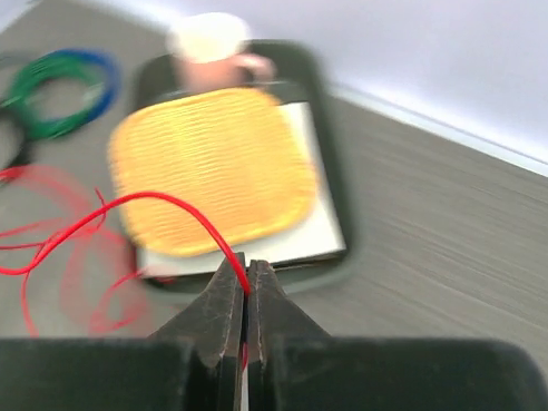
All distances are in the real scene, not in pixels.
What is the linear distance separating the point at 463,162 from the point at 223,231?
331mm

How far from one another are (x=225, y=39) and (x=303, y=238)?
0.833 ft

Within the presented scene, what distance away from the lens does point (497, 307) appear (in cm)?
47.1

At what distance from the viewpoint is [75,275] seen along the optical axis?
479mm

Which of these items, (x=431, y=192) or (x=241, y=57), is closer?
(x=241, y=57)

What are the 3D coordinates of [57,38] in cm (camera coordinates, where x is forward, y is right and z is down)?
(67.5, -34.2, -26.4)

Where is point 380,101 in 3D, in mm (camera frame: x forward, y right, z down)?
(621, 149, -145)

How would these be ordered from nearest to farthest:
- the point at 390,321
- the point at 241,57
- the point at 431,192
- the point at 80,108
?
the point at 390,321, the point at 241,57, the point at 431,192, the point at 80,108

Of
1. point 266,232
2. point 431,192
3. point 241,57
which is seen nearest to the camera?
point 266,232

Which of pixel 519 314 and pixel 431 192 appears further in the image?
pixel 431 192

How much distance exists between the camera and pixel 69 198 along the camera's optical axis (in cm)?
52.8

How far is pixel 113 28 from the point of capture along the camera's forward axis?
27.06 inches

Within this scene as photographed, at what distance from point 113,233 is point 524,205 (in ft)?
1.617

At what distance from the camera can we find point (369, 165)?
0.560 metres

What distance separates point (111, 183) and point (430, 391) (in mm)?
554

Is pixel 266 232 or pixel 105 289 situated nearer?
pixel 266 232

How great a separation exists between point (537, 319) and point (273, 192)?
30.9 cm

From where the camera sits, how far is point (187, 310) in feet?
0.310

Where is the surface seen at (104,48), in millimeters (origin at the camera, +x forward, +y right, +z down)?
(665, -262, -242)

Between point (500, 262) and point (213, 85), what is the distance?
389 mm

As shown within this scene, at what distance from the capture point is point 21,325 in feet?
1.473

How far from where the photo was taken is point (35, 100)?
1.950ft

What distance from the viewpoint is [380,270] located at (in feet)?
1.607
